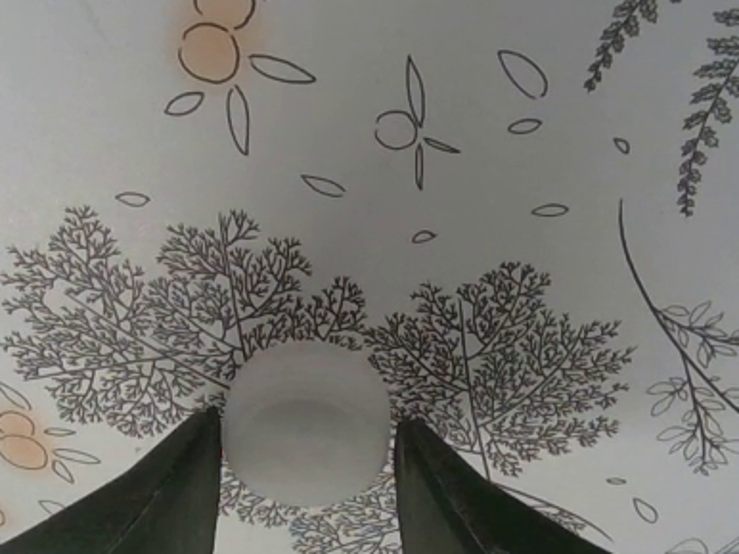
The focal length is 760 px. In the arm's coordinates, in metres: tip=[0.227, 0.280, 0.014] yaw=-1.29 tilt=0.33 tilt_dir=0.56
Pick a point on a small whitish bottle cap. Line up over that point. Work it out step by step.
Small whitish bottle cap: at (307, 422)
Going straight down, the gripper lands at: (307, 431)
Error right in the picture ~ 0.001 m
Error up in the picture ~ 0.007 m
Picture right, in the arm's axes = (cos(yaw), sin(yaw)) = (cos(-1.29), sin(-1.29)) = (0.277, -0.961)
Picture up, in the arm's axes = (-sin(yaw), cos(yaw)) = (0.961, 0.277)
Move = error right * picture right + error up * picture up = 0.001 * (0.277, -0.961) + 0.007 * (0.961, 0.277) = (0.007, 0.001) m
Target = tip + move = (0.227, 0.280) + (0.007, 0.001) = (0.234, 0.281) m
Length of the move = sqrt(0.007**2 + 0.001**2) = 0.007 m
Lined up already (within 0.02 m)? 0.007 < 0.02, so yes
